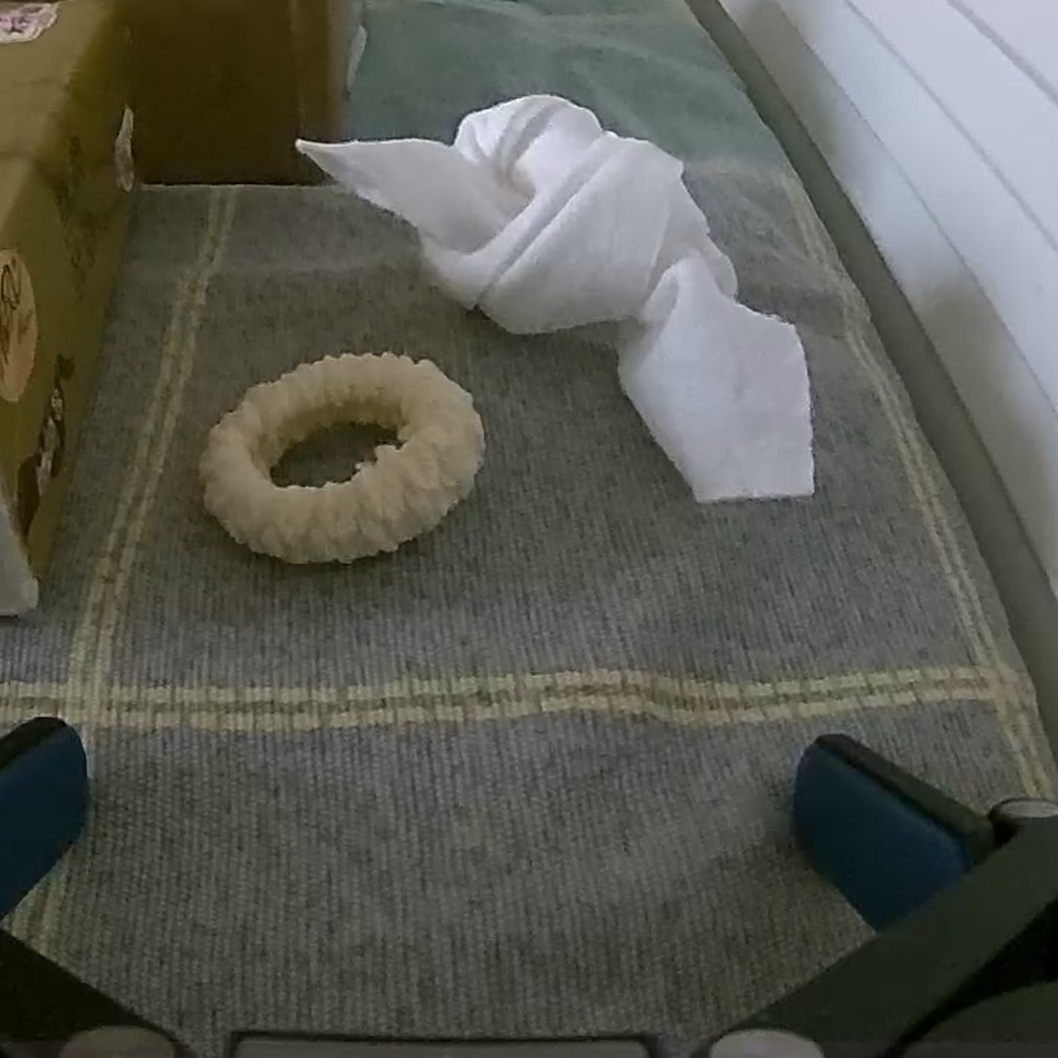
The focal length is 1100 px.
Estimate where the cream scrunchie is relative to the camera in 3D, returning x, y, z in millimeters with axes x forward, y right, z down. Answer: (171, -8, -2)
